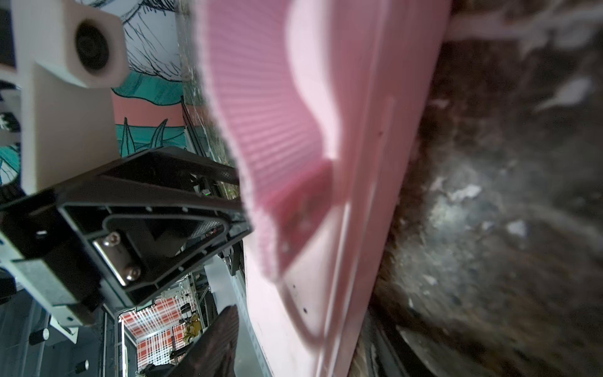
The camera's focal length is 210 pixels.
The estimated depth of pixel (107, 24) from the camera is 0.108 metres.
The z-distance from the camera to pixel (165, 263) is 0.118 metres.
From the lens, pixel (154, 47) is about 0.426 metres away.
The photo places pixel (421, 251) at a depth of 0.070 metres.
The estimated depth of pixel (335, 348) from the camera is 0.098 metres.
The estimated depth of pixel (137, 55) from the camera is 0.423 metres.
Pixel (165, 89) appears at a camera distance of 0.481 metres.
